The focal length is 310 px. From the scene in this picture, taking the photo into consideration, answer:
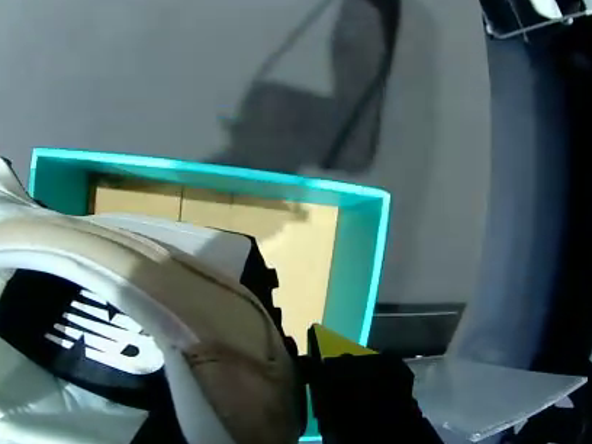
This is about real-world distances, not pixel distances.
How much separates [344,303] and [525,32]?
88.31 inches

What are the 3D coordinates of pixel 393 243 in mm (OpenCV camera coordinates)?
(148, 32, 449)

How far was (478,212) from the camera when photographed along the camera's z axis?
1.556 ft

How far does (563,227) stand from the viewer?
148.4 cm

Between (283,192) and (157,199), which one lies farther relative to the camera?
(157,199)

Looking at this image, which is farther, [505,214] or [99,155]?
[505,214]

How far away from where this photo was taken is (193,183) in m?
0.35

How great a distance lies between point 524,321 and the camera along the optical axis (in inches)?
58.19

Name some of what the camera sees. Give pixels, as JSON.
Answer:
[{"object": "beige shoe", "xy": [64, 303]}]

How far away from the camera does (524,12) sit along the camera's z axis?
126.8 cm

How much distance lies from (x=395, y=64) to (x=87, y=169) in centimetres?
47.8

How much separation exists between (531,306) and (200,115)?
2080 millimetres

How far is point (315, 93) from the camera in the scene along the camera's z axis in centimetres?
41.1

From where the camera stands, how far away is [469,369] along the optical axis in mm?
380

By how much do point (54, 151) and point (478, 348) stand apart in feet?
6.27

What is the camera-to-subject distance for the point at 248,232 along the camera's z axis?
40.8 cm

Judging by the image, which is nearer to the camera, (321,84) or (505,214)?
(321,84)

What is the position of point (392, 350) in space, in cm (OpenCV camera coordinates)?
(16.1, 21.7, 46.7)
